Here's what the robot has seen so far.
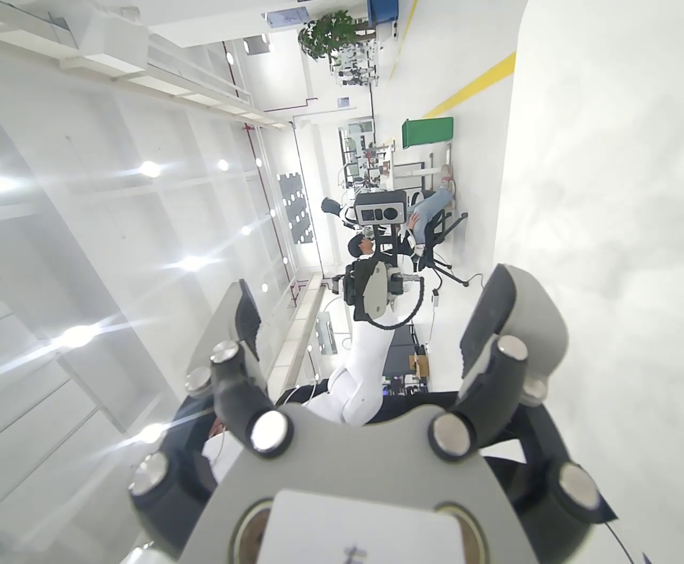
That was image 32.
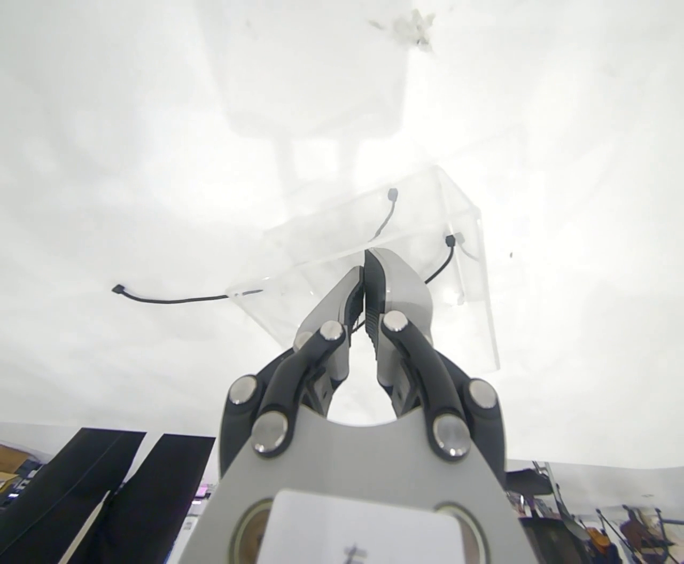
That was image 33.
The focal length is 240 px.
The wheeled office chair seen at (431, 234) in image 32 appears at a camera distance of 2.4 meters.
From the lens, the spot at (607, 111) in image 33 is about 0.1 meters away.
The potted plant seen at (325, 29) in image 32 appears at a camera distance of 4.1 meters.
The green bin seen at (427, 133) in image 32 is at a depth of 2.3 meters.
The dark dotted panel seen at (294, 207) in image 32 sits 7.1 meters from the camera.
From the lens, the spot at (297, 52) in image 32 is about 5.7 meters away.
